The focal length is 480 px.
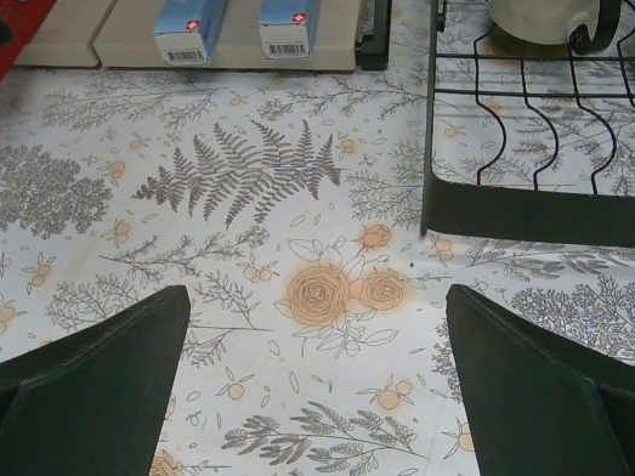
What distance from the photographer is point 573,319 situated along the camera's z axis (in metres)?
0.282

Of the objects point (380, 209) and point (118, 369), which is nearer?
point (118, 369)

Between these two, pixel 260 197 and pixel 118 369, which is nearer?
pixel 118 369

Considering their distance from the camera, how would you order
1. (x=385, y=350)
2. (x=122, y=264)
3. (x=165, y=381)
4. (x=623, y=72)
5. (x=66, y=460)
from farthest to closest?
(x=623, y=72) → (x=122, y=264) → (x=385, y=350) → (x=165, y=381) → (x=66, y=460)

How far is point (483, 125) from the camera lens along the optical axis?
0.360 m

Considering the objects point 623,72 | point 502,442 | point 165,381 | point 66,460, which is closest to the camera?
point 66,460

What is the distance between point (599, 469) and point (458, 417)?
0.209 metres

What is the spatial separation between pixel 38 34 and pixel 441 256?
404mm

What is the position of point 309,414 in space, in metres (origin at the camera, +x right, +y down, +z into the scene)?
(-0.005, 0.100, 0.271)

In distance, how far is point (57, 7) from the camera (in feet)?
1.460

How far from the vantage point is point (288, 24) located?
345mm

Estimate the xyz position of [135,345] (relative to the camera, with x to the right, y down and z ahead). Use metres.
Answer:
(-0.042, 0.025, 0.110)

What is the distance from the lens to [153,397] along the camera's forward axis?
12.2 cm

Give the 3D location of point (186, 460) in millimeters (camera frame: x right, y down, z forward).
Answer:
(-73, 124, 265)

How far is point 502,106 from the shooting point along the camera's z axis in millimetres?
367

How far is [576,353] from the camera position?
90mm

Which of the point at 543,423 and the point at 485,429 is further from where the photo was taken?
the point at 485,429

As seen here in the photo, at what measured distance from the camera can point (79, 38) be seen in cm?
41.9

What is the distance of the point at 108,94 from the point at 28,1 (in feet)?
0.365

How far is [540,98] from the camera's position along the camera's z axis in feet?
1.206

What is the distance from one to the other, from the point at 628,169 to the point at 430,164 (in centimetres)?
17.4

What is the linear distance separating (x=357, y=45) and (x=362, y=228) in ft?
0.531

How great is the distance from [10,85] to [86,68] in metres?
0.073
